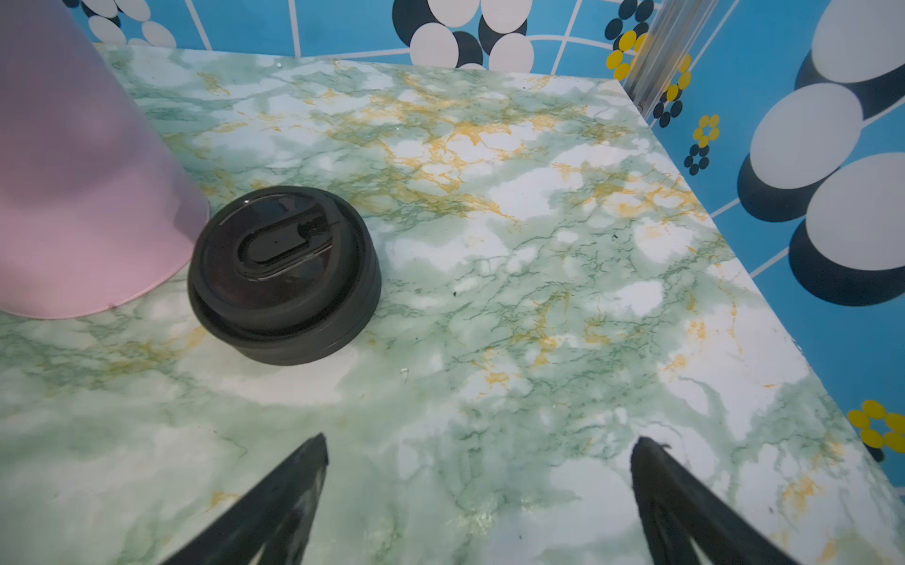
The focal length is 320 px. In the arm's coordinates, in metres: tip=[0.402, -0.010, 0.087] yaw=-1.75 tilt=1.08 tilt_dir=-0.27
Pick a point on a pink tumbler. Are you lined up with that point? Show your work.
Pink tumbler: pixel (105, 208)
Spot straight below the gripper: (447, 478)
Error right in the picture ~ -0.167 m
Error up in the picture ~ 0.091 m
Picture right, in the arm's axes = (cos(yaw), sin(yaw)) = (cos(-1.75), sin(-1.75)) = (-0.178, -0.984)
Picture up, in the arm's axes = (-sin(yaw), cos(yaw)) = (0.984, -0.178)
Move = error right * picture right + error up * picture up = -0.167 * (-0.178, -0.984) + 0.091 * (0.984, -0.178) = (0.119, 0.148) m
Target = tip + move = (0.402, -0.010) + (0.119, 0.148) = (0.521, 0.138) m
Distance to move = sqrt(0.119**2 + 0.148**2) = 0.190 m
Lined up (within 0.02 m)? 0.190 >= 0.02, so no
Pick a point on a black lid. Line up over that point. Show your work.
Black lid: pixel (284, 271)
Spot straight below the gripper: (447, 478)
Error right in the picture ~ -0.087 m
Error up in the picture ~ 0.074 m
Picture right, in the arm's axes = (cos(yaw), sin(yaw)) = (cos(-1.75), sin(-1.75)) = (-0.178, -0.984)
Picture up, in the arm's axes = (-sin(yaw), cos(yaw)) = (0.984, -0.178)
Move = error right * picture right + error up * picture up = -0.087 * (-0.178, -0.984) + 0.074 * (0.984, -0.178) = (0.088, 0.072) m
Target = tip + move = (0.402, -0.010) + (0.088, 0.072) = (0.490, 0.062) m
Distance to move = sqrt(0.088**2 + 0.072**2) = 0.114 m
Lined up already (within 0.02 m)? 0.114 >= 0.02, so no
